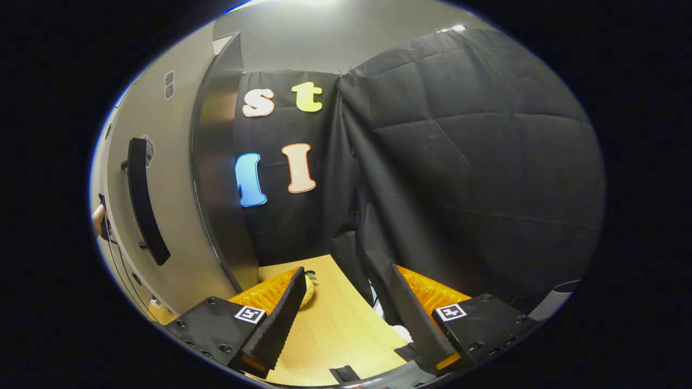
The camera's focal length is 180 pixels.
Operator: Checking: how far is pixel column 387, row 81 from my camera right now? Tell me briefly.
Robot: Pixel column 387, row 81 lies at roughly 590 millimeters from the camera.
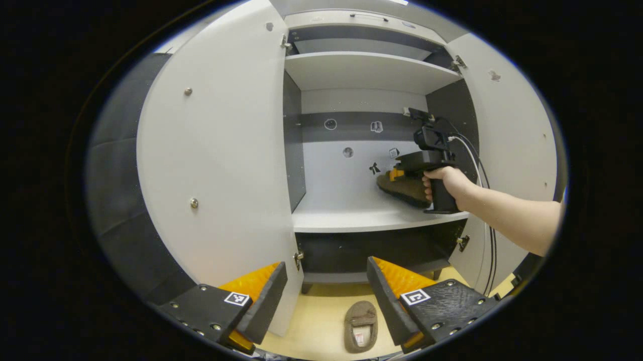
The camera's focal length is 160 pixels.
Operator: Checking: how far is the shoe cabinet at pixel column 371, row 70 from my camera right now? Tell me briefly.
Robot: The shoe cabinet at pixel column 371, row 70 lies at roughly 300 millimeters from the camera.
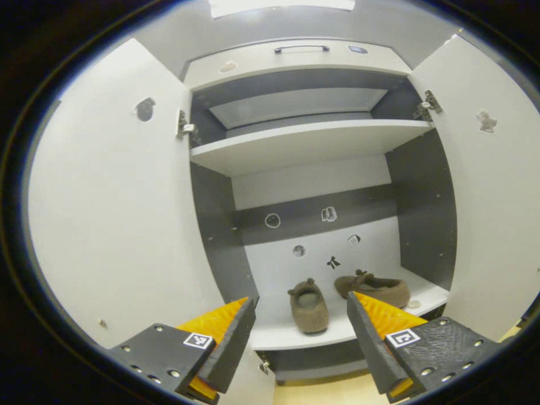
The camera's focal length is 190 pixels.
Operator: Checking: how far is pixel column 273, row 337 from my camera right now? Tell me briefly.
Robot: Pixel column 273, row 337 lies at roughly 325 millimeters from the camera.
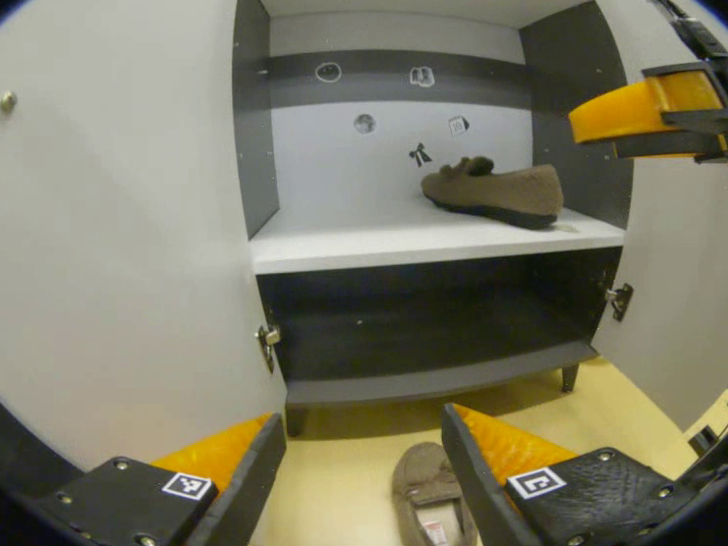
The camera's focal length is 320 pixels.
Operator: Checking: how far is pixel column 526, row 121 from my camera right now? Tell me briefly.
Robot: Pixel column 526, row 121 lies at roughly 423 millimeters from the camera.
